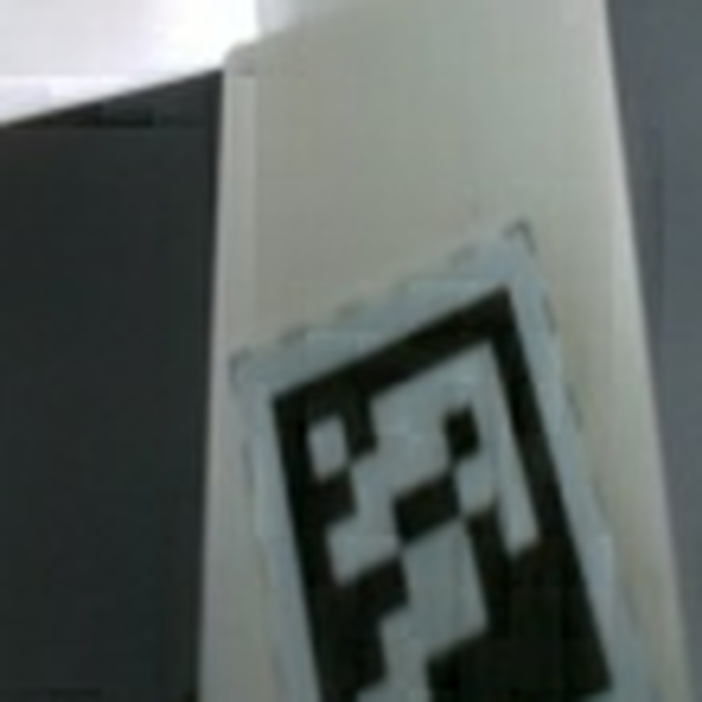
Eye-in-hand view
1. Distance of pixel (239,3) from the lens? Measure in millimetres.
177 mm
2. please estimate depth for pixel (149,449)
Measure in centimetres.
24.5 cm
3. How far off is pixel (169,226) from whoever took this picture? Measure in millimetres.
224 mm
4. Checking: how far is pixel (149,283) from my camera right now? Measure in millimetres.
228 mm
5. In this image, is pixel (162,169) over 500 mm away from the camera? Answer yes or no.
no
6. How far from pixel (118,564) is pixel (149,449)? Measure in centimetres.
2.2 cm
